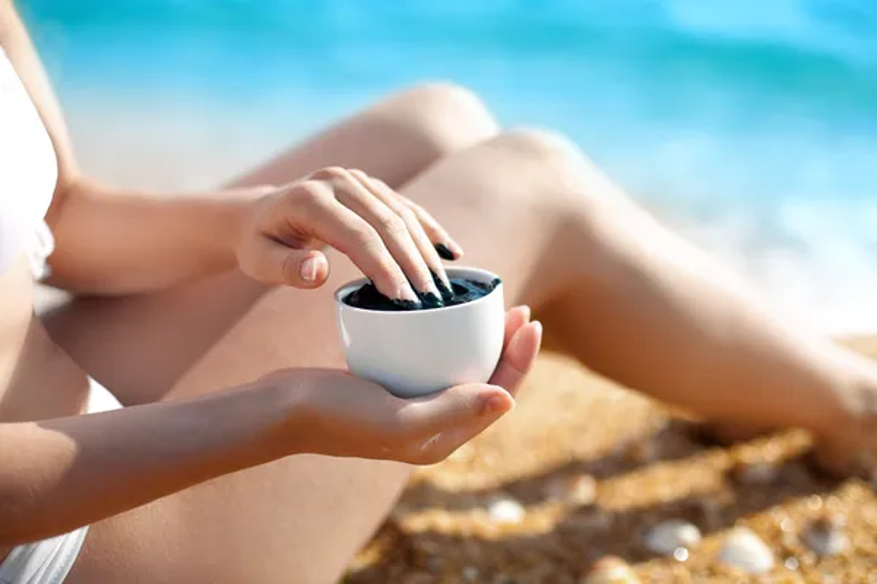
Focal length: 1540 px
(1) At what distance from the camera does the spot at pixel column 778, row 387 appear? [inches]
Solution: 49.3 in.
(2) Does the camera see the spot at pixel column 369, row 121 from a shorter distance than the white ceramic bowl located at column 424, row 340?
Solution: No.
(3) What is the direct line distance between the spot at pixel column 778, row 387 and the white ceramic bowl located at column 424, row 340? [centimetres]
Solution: 47.4 cm.
